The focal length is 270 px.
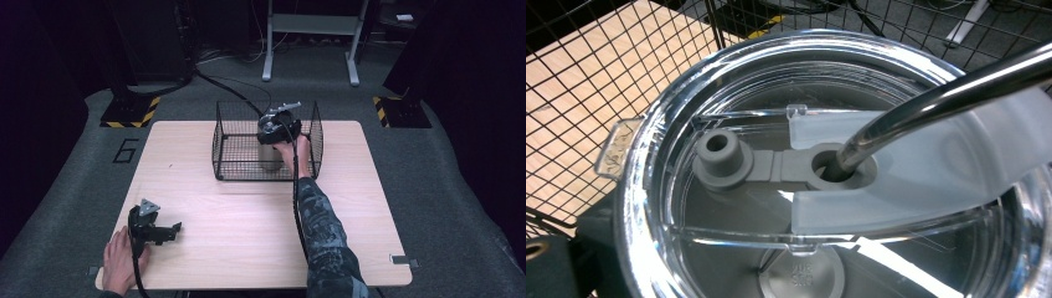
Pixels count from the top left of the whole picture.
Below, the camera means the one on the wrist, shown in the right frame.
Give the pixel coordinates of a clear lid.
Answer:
[712,68]

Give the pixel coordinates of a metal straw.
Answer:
(954,87)

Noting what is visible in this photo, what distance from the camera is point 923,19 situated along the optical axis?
4.801 ft

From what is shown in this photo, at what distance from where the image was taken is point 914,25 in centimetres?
143.6

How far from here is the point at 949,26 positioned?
1.445 m

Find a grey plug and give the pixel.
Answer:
(720, 159)
